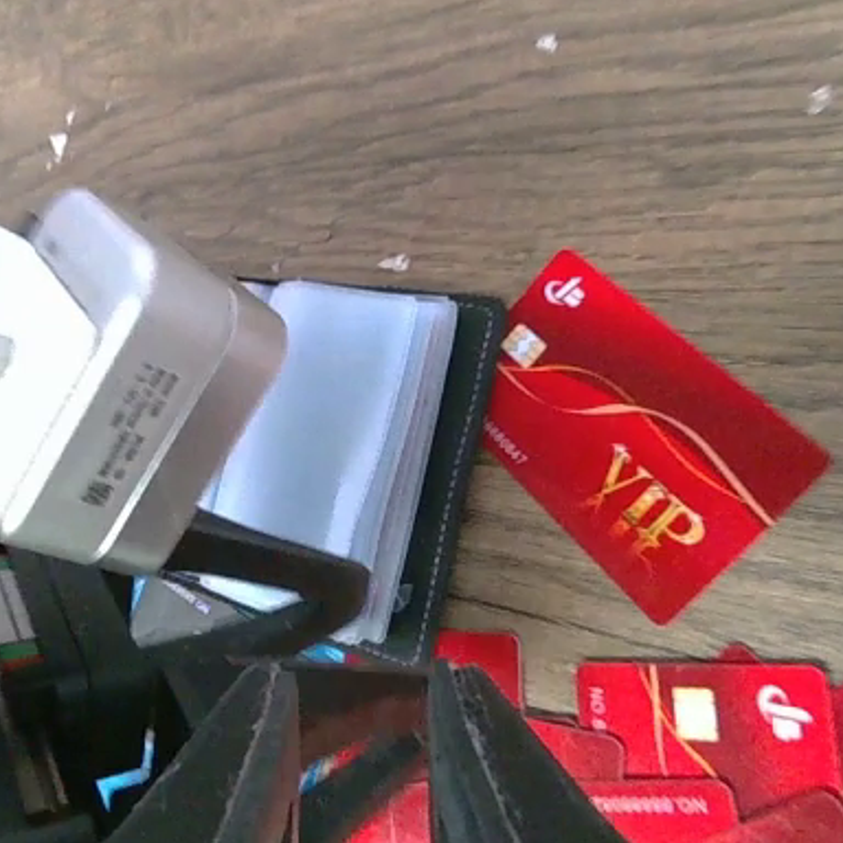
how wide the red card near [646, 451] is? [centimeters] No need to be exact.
Approx. 5 cm.
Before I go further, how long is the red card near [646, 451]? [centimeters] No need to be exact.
Approx. 8 cm.
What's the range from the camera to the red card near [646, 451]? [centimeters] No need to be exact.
Approx. 21 cm.
